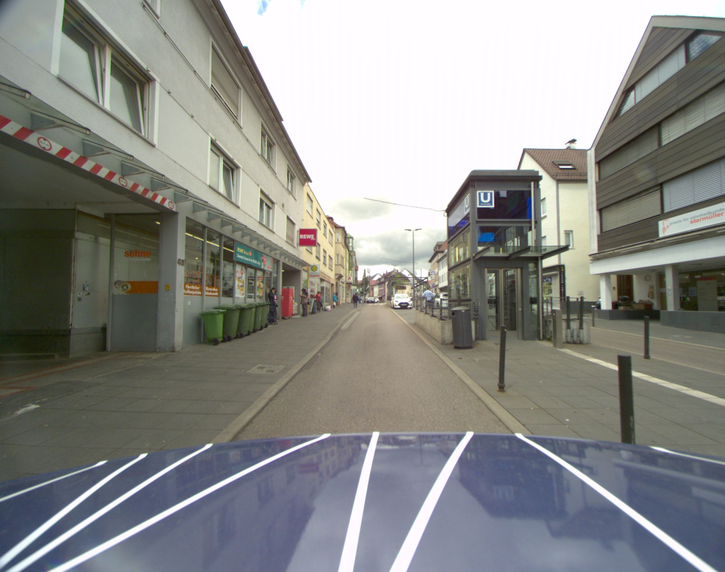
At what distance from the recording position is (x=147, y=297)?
6918mm

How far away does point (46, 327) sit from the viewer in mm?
6287

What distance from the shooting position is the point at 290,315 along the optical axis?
1472 cm

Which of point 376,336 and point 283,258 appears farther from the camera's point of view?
point 283,258

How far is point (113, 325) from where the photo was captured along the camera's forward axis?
275 inches

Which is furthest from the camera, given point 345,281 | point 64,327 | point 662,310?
point 345,281

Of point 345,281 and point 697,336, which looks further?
point 345,281

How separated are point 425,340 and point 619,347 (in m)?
5.82

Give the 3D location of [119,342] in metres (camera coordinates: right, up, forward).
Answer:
(-5.74, -1.35, 6.88)

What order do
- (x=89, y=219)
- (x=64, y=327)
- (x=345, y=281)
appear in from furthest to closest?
1. (x=345, y=281)
2. (x=89, y=219)
3. (x=64, y=327)

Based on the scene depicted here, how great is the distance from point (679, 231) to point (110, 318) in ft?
64.4

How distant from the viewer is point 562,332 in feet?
21.5

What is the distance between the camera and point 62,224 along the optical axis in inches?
255

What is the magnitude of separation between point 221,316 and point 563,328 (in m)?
9.45

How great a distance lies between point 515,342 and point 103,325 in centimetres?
1062

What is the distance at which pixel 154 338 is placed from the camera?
267 inches

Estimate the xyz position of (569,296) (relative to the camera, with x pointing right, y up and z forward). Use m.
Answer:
(14.08, -0.76, 18.17)

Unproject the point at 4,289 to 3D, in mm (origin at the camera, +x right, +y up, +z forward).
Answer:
(-7646, -88, 6379)

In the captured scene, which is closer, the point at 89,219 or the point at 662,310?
the point at 89,219

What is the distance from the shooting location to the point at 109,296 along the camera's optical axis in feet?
22.8

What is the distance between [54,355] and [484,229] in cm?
1068

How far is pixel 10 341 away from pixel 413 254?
86.6 feet

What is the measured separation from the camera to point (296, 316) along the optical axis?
1768cm
